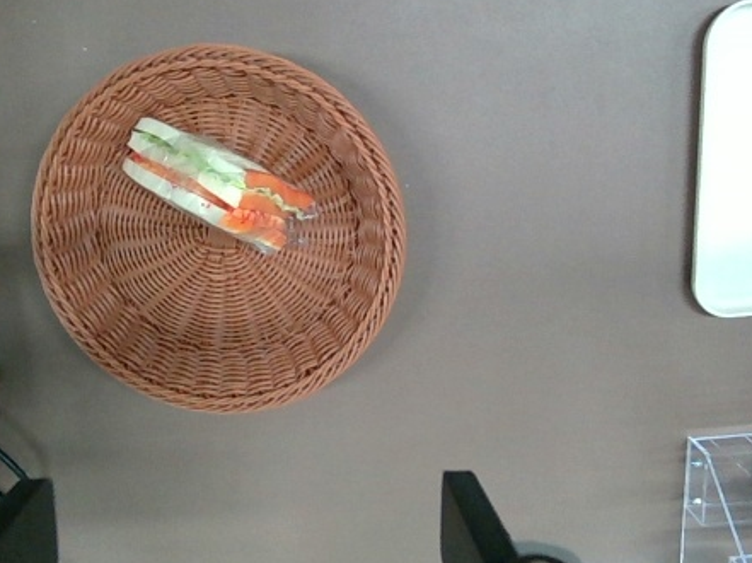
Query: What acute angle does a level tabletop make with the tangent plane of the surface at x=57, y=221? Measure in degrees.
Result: 59 deg
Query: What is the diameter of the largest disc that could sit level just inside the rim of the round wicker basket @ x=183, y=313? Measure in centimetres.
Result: 27.4 centimeters
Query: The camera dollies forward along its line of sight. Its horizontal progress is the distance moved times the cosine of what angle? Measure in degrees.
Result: 74 deg
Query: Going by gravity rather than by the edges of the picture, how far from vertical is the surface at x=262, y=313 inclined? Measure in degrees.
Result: 88 deg
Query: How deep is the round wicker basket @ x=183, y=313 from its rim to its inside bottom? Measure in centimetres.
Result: 4.4 centimeters
